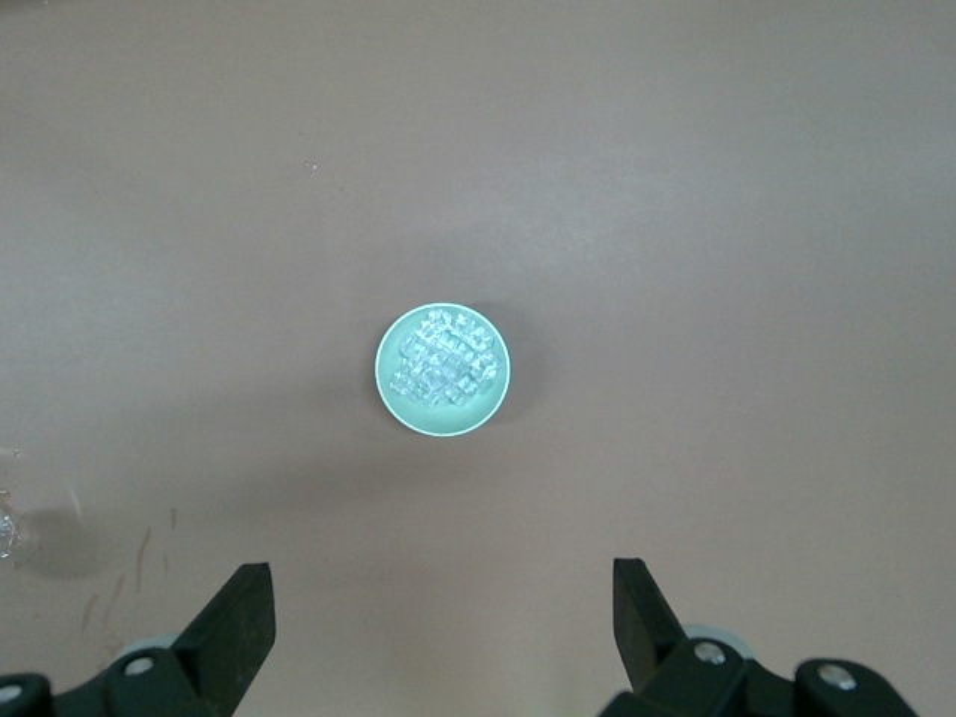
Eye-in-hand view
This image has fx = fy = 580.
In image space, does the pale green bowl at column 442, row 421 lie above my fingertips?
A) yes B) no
A
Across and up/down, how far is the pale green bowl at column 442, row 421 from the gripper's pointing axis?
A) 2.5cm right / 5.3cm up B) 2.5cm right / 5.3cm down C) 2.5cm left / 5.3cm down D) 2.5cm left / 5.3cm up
C
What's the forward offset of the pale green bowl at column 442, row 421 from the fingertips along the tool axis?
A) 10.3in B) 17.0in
B
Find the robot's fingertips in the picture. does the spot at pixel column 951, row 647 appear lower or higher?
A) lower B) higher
A
